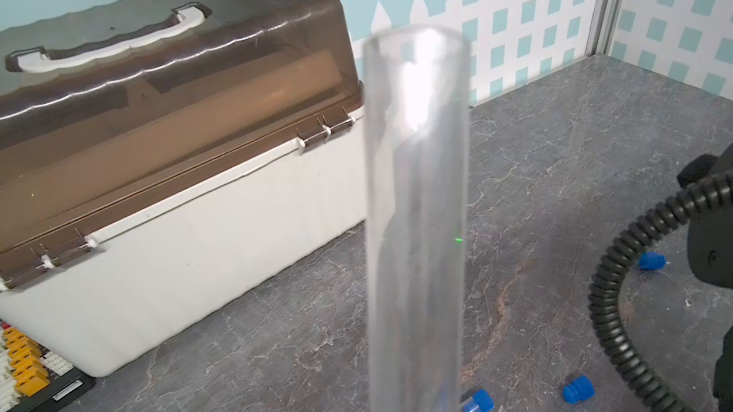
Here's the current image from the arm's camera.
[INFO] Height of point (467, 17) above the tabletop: 10.8 cm
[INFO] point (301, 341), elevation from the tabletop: 0.0 cm
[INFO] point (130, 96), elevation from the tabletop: 19.7 cm
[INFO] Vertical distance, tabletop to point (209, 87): 18.7 cm
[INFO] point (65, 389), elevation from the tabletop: 1.7 cm
